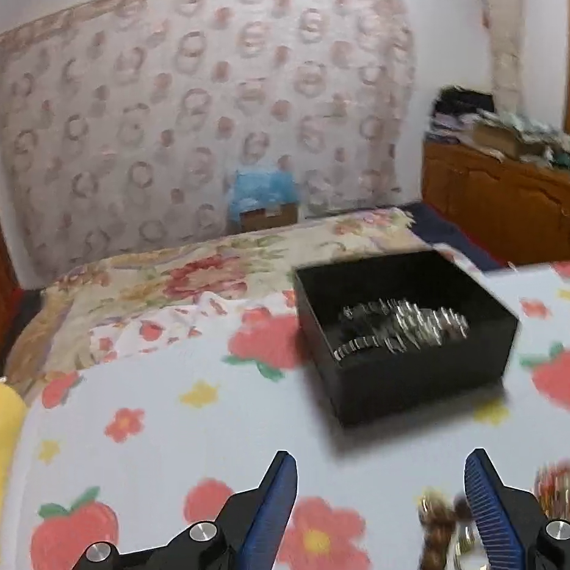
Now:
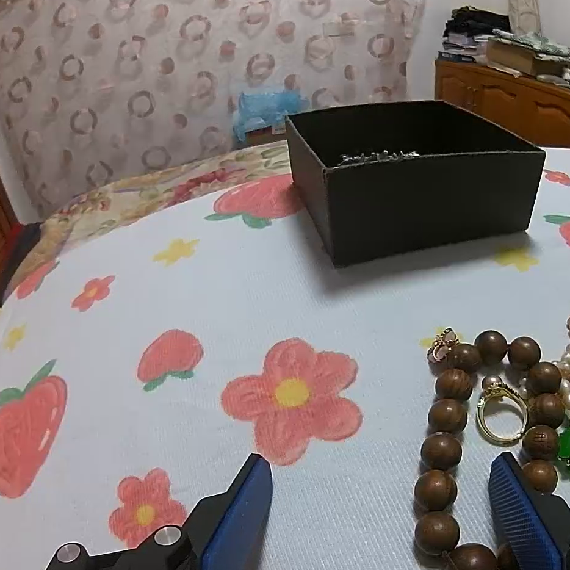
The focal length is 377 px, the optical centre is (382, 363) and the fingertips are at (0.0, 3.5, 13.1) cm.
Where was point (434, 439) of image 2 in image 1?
out of view
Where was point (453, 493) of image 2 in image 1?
out of view
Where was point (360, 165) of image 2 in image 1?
[365, 346]
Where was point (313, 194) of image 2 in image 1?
[321, 355]
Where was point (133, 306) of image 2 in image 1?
[168, 447]
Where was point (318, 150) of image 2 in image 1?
[322, 316]
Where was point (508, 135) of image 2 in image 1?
[487, 296]
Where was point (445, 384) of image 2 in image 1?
[430, 538]
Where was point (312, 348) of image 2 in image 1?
[329, 505]
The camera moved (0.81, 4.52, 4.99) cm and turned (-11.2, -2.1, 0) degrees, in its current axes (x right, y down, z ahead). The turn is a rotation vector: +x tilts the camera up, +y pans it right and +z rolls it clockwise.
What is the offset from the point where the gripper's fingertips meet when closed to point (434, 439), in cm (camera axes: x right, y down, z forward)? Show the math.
In image 1: out of view, so can't triangulate
Estimated depth ≈ 12.1 cm
Right of the camera = (x - centre x) * depth / focal length = (434 - 382) * 12.1 / 377 = 1.7 cm
Down from the camera = (y - centre y) * depth / focal length = (439 - 363) * 12.1 / 377 = 2.4 cm
From the fingertips = (right, down, depth) - fingertips = (1.7, 2.4, 12.1) - (0.0, 3.5, 13.1) = (1.7, -1.1, -1.0) cm
Is that point where the fingertips would close? maybe
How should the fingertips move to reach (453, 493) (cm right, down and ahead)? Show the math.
In image 1: out of view, so can't triangulate
Estimated depth ≈ 11.1 cm
Right of the camera ≈ 2.2 cm
Down from the camera ≈ 4.0 cm
From the fingertips = (right, down, depth) - fingertips = (2.2, 4.0, 11.1) - (0.0, 3.5, 13.1) = (2.2, 0.5, -2.0) cm
Is that point where the fingertips would close? maybe
